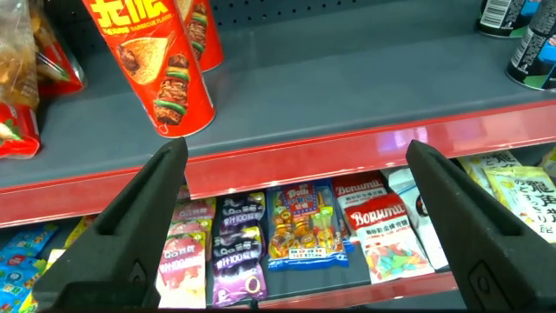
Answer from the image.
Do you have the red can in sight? Yes.
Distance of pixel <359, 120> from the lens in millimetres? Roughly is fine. Approximately 256 millimetres.
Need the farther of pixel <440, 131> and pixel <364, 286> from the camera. Pixel <364, 286>.
